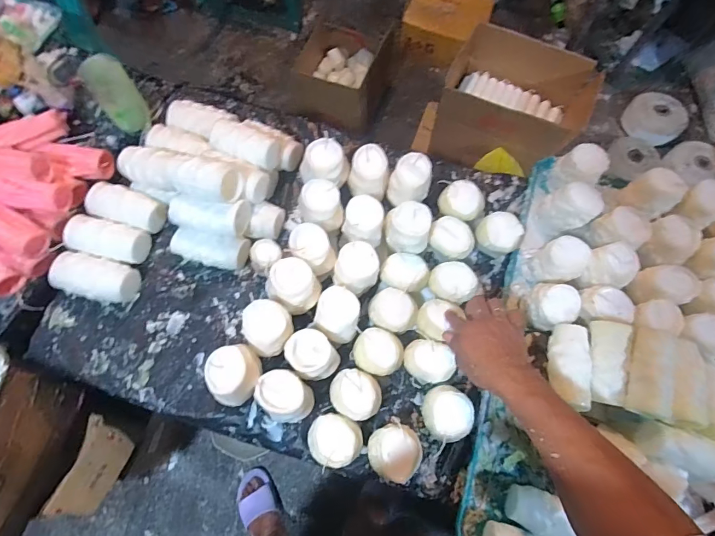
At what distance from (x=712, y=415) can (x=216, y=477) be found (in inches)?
46.45

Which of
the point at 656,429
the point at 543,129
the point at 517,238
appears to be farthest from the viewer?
the point at 543,129

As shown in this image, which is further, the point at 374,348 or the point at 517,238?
the point at 517,238

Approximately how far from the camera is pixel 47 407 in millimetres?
743

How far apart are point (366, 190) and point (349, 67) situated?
105.5 cm

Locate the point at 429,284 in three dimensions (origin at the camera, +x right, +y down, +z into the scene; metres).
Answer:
(0.118, 0.027, 0.680)

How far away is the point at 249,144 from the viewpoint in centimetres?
71.6

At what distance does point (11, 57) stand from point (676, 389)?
125.7cm

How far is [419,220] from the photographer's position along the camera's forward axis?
643mm

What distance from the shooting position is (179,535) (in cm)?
115.5

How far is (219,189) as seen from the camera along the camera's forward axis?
0.639 m

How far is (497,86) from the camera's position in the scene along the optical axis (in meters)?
1.257

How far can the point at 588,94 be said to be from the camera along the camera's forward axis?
3.534 ft

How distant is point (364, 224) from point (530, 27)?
75.95 inches

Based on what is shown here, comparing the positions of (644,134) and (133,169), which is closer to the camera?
(133,169)

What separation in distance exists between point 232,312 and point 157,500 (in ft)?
2.744

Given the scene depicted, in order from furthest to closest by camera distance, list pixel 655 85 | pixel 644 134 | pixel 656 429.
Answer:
pixel 655 85 → pixel 644 134 → pixel 656 429

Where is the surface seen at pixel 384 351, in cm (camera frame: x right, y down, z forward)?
(4.1, 12.7, 62.1)

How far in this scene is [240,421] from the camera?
0.633m

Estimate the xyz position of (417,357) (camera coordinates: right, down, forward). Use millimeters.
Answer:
(91, 136, 623)

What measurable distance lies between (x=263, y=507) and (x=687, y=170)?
1.793 meters

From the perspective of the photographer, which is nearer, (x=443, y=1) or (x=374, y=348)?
(x=374, y=348)

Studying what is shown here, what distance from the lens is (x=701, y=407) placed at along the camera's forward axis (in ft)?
1.779
